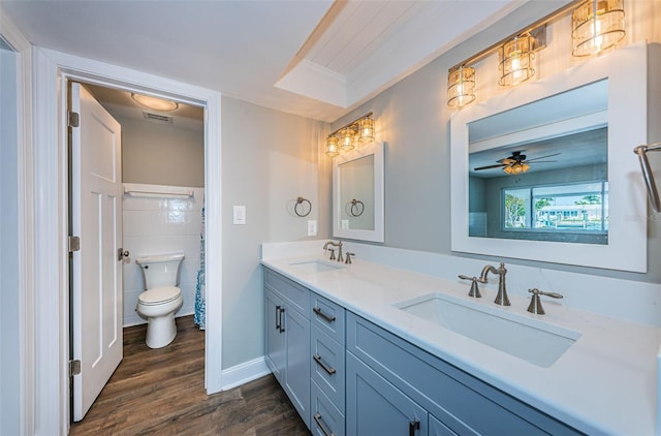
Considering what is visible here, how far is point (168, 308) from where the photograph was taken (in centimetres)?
222

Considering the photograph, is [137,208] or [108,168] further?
[137,208]

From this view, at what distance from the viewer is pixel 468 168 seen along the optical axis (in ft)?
4.03

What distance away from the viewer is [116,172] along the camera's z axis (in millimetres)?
1909

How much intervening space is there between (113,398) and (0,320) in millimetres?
878

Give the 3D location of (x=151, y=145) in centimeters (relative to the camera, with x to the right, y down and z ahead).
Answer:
(-202, -82, 278)

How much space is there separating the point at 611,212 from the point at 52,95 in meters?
2.52

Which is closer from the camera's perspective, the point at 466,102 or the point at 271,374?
the point at 466,102

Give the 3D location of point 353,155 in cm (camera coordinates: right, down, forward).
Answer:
(18, -50, 196)

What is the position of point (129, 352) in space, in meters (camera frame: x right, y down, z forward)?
(-1.75, 1.17, 2.15)

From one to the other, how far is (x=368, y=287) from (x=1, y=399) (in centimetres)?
177

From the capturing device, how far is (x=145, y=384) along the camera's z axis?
1765mm

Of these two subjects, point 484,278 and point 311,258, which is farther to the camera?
point 311,258

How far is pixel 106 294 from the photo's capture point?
1.72 metres

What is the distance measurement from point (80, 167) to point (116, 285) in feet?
3.02

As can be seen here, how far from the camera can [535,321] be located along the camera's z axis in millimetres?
838

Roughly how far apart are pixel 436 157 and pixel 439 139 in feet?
0.31

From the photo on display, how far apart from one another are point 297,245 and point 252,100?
1.16 m

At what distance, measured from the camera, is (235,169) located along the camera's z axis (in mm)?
1794

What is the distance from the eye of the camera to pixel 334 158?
7.17 ft

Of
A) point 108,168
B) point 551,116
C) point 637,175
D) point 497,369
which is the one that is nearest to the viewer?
point 497,369

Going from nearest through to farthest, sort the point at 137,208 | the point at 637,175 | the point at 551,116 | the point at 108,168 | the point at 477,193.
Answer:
1. the point at 637,175
2. the point at 551,116
3. the point at 477,193
4. the point at 108,168
5. the point at 137,208

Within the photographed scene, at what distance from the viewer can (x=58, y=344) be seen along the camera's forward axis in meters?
1.31
